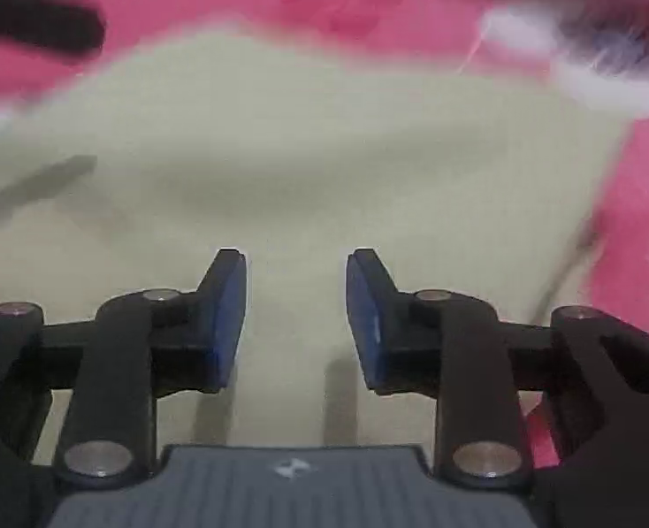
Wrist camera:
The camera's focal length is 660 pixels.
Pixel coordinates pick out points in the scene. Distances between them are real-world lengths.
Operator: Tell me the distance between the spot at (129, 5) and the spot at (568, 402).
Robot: 52.7 cm
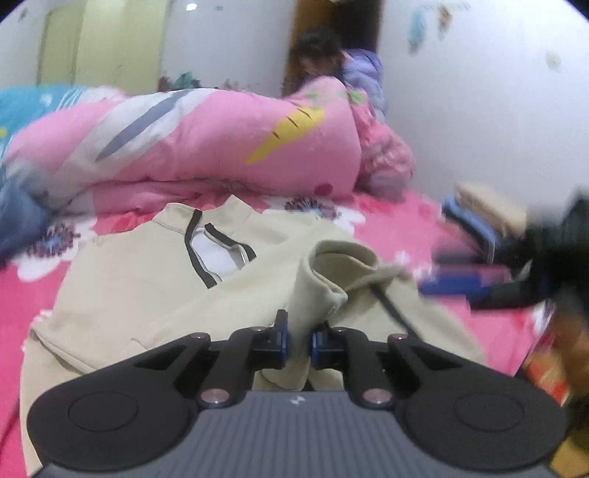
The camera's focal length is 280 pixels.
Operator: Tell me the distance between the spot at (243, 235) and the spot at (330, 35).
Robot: 94.9 cm
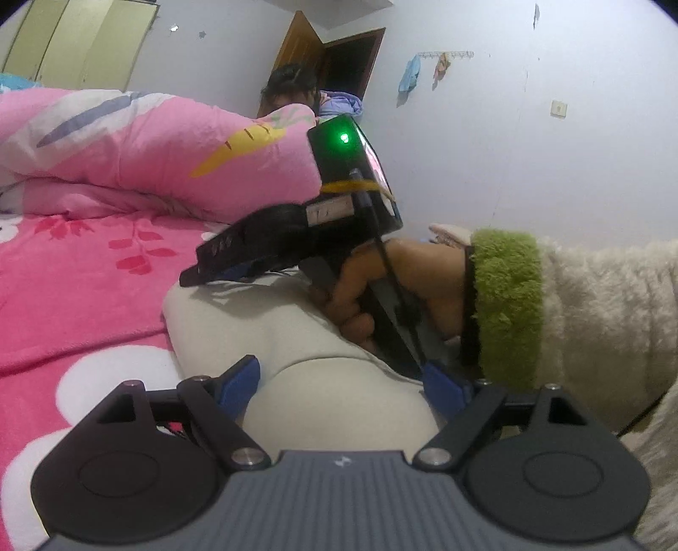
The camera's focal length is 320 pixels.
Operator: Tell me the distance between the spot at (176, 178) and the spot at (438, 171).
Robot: 150.4 cm
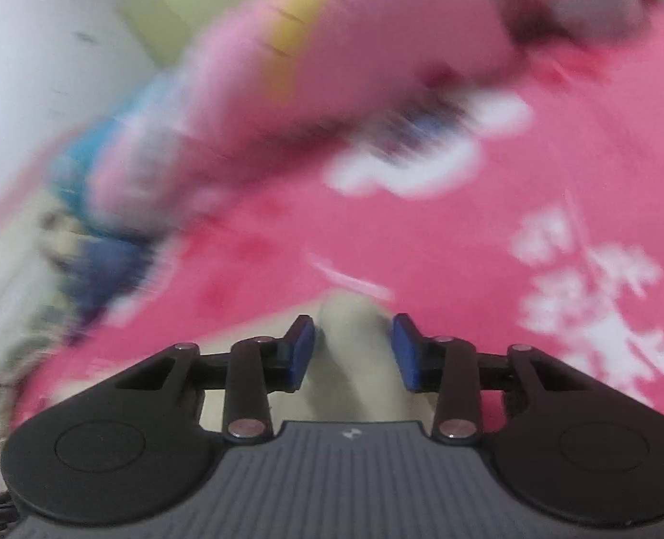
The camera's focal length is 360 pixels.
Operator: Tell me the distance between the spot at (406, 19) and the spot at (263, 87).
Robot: 19.6 cm
